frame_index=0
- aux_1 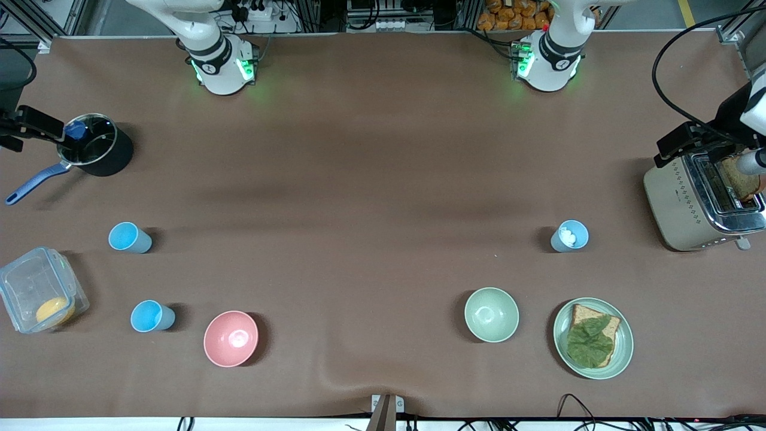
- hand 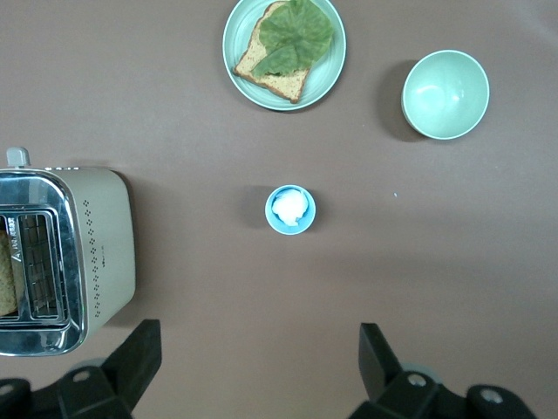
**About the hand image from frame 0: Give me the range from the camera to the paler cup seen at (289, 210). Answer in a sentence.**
Relative to the camera, the paler cup seen at (289, 210) sits at a depth of 56.4 cm.

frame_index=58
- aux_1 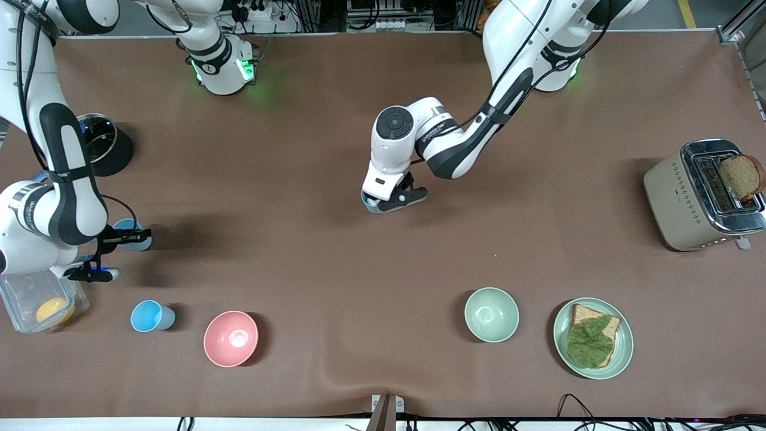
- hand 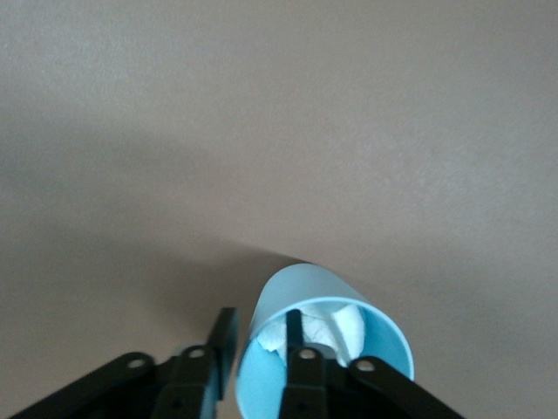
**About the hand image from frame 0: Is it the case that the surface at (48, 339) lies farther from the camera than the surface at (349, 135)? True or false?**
False

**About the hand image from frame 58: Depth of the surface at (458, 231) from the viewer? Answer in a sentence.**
The z-distance from the camera to the surface at (458, 231) is 21.6 cm.

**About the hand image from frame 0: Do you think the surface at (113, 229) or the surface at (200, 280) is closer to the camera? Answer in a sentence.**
In the depth comparison of the surface at (113, 229) and the surface at (200, 280), the closer one is the surface at (113, 229).

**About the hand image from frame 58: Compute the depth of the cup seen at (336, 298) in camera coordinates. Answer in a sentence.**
The distance between the lens and the cup seen at (336, 298) is 15.0 cm.

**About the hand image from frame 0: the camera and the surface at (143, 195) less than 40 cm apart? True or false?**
False

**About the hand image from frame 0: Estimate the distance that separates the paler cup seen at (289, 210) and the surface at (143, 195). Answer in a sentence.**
As the crow flies, the paler cup seen at (289, 210) to the surface at (143, 195) is 26.5 cm.

